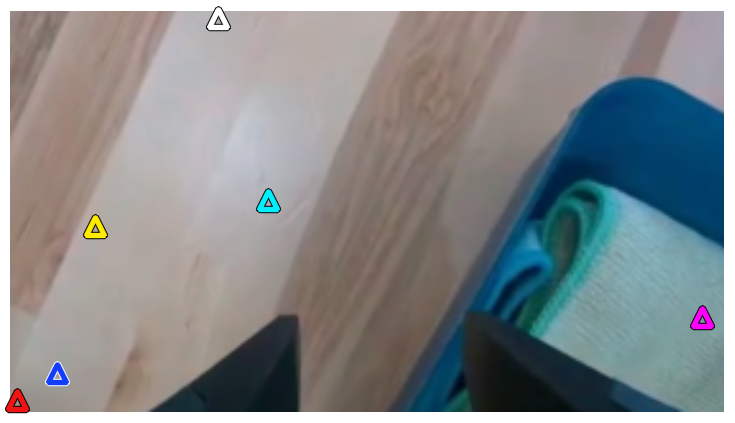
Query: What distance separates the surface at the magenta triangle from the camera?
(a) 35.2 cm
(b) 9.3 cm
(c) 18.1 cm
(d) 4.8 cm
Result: c
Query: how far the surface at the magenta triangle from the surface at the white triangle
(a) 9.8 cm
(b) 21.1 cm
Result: b
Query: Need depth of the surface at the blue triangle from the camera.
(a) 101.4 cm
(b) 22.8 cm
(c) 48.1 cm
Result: b
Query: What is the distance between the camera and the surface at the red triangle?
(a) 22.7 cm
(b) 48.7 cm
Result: a
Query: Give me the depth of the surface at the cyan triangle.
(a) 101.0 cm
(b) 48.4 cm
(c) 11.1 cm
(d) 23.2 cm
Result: d
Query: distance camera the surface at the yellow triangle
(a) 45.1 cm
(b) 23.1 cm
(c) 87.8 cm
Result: b
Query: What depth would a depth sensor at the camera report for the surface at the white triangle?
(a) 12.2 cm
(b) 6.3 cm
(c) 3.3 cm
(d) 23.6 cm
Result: d
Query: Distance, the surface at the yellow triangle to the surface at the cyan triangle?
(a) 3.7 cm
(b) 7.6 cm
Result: b
